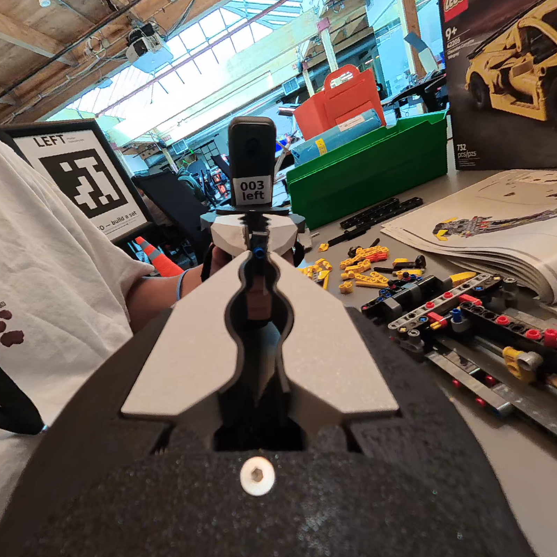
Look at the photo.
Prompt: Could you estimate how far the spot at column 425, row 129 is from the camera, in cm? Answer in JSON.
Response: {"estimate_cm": 48.5}

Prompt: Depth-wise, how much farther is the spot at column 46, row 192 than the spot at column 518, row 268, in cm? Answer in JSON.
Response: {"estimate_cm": 11.7}

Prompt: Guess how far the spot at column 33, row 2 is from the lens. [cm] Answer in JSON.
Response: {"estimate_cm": 319.0}

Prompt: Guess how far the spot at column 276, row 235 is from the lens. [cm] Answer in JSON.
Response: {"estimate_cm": 18.1}

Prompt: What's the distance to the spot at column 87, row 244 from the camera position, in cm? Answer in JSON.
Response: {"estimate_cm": 37.0}

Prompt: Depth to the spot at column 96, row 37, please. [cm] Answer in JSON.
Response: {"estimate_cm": 391.4}

